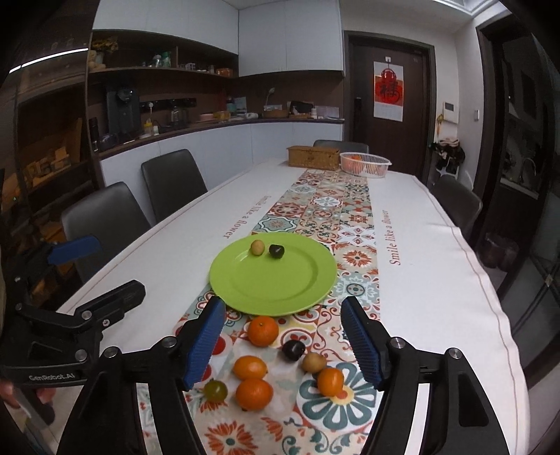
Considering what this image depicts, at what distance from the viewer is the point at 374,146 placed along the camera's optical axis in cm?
207.2

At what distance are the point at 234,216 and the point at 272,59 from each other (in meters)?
1.843

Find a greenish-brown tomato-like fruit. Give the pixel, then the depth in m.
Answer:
(215, 390), 0.183 m

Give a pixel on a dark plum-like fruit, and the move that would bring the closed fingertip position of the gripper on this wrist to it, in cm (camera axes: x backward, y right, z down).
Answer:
(293,350), offset (-10.3, 1.0, 9.2)

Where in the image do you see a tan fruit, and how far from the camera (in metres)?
(314,362), 0.215 metres

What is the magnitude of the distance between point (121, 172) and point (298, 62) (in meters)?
1.693

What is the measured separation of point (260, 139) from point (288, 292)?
1.973m

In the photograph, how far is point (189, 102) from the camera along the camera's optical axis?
153.7 centimetres

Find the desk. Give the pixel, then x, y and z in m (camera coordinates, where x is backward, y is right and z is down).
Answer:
[437, 280], at (-0.341, 0.303, 0.077)

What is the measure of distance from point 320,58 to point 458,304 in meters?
2.031

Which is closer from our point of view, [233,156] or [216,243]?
[216,243]

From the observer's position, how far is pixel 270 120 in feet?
6.038

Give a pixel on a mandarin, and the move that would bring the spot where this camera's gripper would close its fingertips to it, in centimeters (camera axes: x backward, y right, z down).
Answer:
(263, 331), offset (-11.8, -2.6, 7.4)

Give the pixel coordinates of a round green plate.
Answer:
(273, 280)

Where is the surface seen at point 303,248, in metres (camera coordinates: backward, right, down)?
(-0.419, 0.039, 0.014)

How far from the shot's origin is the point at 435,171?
1.718 meters

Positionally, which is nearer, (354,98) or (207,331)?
(207,331)

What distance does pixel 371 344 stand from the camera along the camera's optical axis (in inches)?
3.09

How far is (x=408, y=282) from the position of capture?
34.6cm

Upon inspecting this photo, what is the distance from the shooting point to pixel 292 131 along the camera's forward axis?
6.057 feet

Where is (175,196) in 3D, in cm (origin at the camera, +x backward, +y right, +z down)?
(-104.6, -58.2, -24.0)

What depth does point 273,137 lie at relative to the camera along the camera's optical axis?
1.922 m
